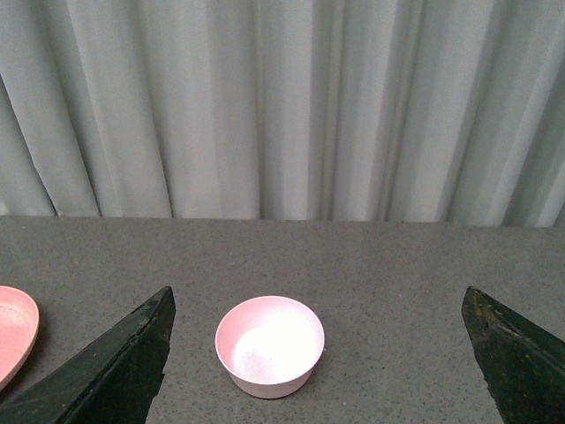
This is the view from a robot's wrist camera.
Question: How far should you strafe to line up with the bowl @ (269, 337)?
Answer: 2.6 cm left

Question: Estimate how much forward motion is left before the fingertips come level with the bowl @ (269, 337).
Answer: 23.1 cm

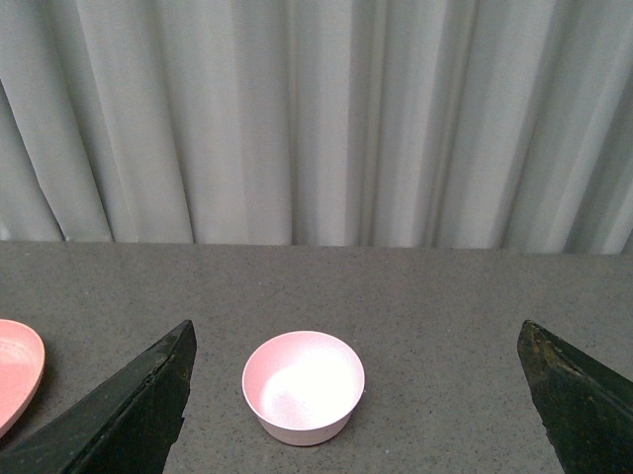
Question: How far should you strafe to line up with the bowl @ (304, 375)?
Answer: 2.3 cm left

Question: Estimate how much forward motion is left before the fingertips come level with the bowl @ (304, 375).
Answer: 23.3 cm

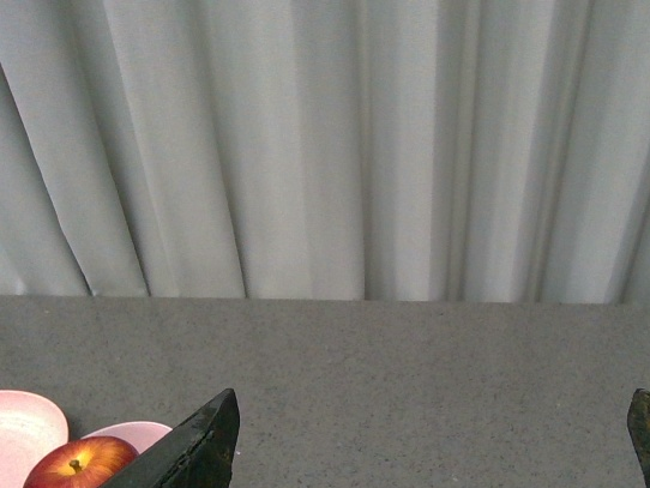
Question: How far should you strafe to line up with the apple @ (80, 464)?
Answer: 22.0 cm left

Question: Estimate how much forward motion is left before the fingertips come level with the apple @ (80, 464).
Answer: 14.9 cm

